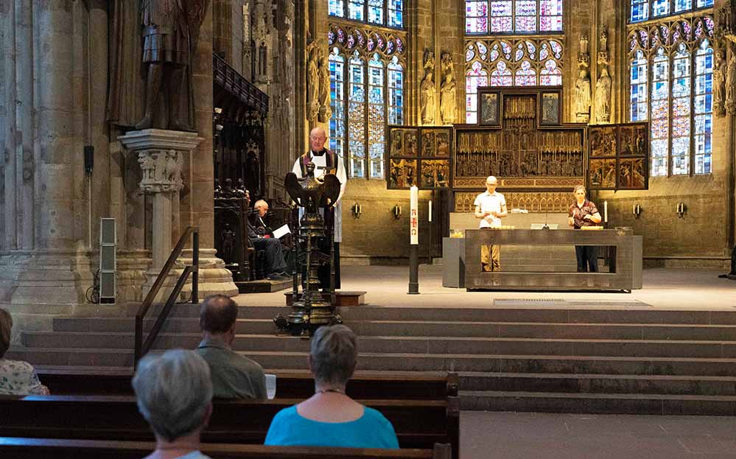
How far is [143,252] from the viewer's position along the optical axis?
446 inches

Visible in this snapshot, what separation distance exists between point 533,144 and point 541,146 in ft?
0.63

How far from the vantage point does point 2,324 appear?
465 centimetres

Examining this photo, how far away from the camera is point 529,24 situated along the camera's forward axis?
2847 cm

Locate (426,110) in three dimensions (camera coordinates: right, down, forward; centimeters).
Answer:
(171, -345, 2747)

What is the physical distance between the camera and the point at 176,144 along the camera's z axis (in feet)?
35.9

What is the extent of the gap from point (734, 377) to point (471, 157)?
50.8 ft

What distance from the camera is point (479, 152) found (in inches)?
935

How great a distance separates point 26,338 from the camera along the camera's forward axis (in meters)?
10.1

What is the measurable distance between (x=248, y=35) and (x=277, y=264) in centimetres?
604

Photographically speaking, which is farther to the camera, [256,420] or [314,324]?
[314,324]

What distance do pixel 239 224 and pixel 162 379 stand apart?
1095 centimetres

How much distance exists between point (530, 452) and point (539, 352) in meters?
2.71

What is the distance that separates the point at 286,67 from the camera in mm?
21734

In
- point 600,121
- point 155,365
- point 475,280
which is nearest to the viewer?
point 155,365

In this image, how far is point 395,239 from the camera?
2691 centimetres

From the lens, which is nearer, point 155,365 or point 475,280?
point 155,365

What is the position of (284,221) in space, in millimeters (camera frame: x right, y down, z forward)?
(-1631, -159, 18516)

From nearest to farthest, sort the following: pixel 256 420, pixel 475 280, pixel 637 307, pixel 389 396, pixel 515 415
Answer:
pixel 256 420, pixel 389 396, pixel 515 415, pixel 637 307, pixel 475 280

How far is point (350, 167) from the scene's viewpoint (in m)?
27.3

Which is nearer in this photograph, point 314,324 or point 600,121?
point 314,324

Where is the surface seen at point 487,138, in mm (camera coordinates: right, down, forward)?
(2988, -2287, 23656)

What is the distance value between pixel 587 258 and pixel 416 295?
3073 mm
